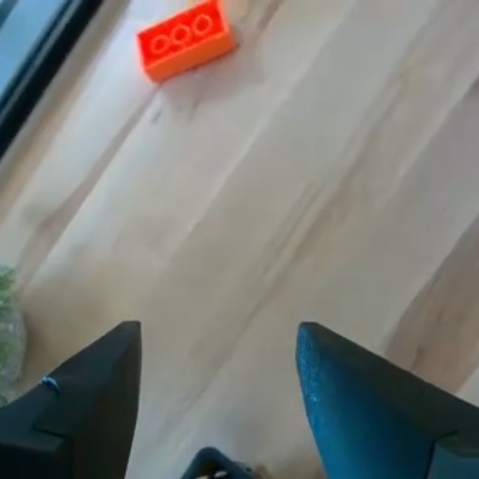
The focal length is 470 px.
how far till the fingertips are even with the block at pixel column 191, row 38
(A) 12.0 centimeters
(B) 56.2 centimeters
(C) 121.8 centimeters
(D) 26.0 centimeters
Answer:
D
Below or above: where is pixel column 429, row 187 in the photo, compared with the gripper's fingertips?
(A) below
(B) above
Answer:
B
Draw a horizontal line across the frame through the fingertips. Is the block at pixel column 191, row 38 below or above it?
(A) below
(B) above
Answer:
B
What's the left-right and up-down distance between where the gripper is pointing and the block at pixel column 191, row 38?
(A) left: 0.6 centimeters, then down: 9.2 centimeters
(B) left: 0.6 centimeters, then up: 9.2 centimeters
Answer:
B
